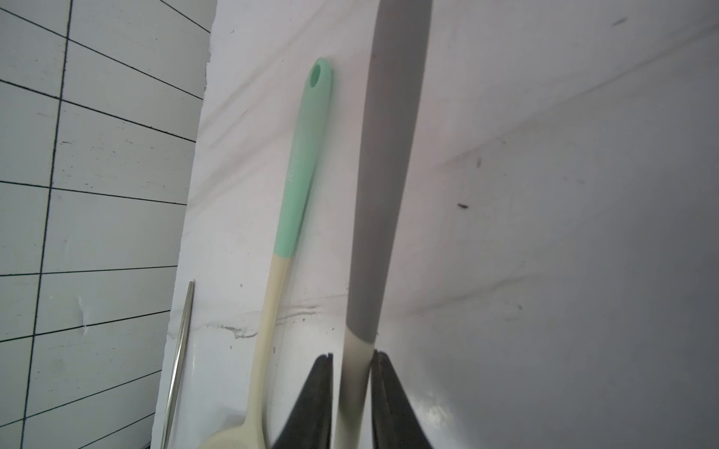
<question>Is it a move to the right to line the TCP up with the thin metal rod at pixel <181, 350>? Yes or no?</question>
<answer>No</answer>
<question>How far into the scene is the thin metal rod at pixel <181, 350>, counting from the camera in inches?</question>
<answer>9.8 inches</answer>
<question>which direction should the robot hand go, and how much, to face the mint handle at pixel <307, 163> straight on
[inches]</question>
<answer>1.1 inches to the left, 2.0 inches up</answer>
<question>how much further does the gripper need to advance to be level with the mint handle at pixel <307, 163>
[inches]</question>
<answer>3.6 inches</answer>
